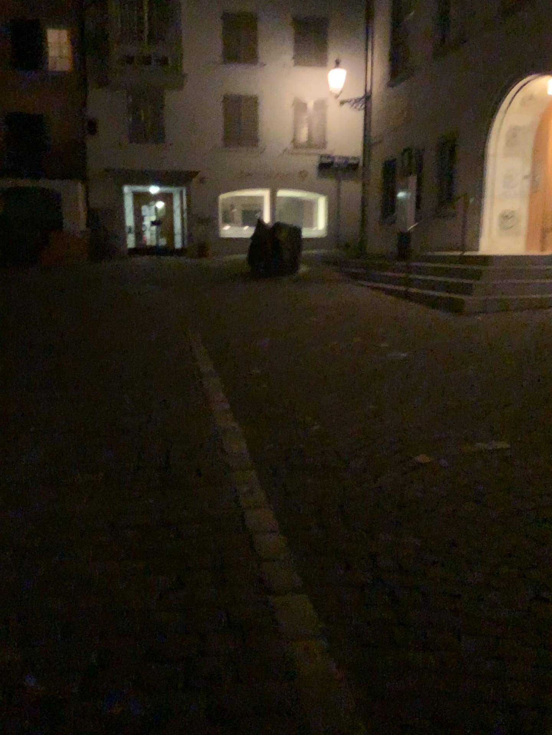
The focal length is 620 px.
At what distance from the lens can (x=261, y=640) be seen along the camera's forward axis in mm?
1933

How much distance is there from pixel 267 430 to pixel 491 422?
1.42 meters

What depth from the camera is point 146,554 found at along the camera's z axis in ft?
7.74

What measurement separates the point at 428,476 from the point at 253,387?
1.80 meters

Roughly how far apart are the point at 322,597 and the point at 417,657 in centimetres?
41

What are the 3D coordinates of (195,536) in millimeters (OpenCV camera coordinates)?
(-325, 727, 2516)

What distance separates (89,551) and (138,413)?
1677mm

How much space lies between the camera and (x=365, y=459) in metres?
3.36

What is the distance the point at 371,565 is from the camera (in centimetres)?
236

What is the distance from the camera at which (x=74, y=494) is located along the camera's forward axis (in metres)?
2.85

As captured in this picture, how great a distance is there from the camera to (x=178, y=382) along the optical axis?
4711mm

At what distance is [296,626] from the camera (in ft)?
6.58

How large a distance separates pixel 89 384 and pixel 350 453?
83.9 inches

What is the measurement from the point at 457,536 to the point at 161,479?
142 centimetres

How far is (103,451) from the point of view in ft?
11.0

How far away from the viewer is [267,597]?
2.14m

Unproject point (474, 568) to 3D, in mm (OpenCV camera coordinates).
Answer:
(756, 794, 2332)

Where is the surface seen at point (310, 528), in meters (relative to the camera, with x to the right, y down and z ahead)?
(0.15, 0.72, 2.63)
